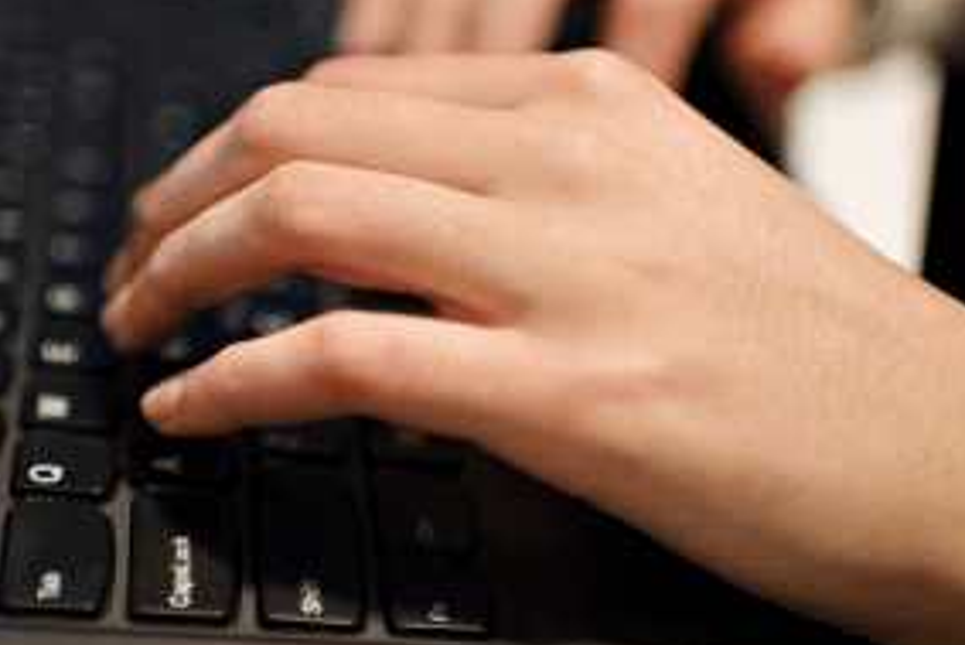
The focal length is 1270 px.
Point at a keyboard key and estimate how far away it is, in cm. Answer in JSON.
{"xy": [305, 547], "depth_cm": 21.8}
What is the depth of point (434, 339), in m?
0.21
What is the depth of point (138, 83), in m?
0.35
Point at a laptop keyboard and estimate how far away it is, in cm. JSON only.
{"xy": [35, 383], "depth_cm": 23.8}
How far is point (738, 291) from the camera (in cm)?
22.0
